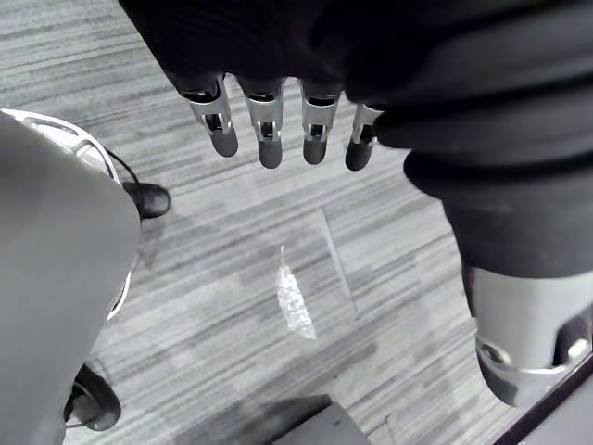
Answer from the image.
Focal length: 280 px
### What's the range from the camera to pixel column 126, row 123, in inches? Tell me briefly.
The range from the camera to pixel column 126, row 123 is 20.9 in.

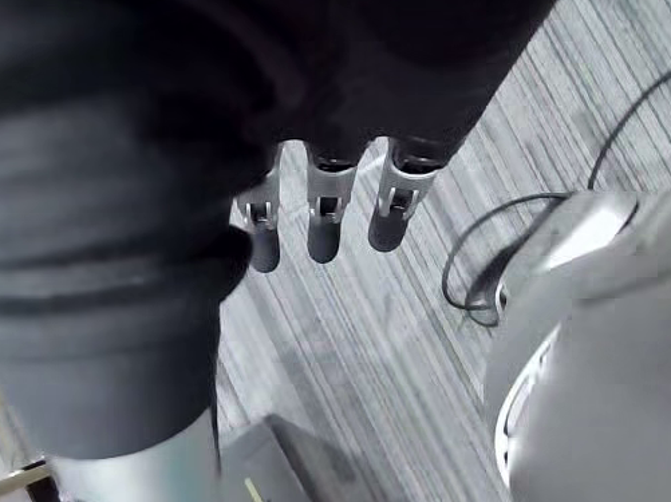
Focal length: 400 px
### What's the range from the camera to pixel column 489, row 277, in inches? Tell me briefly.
The range from the camera to pixel column 489, row 277 is 21.8 in.

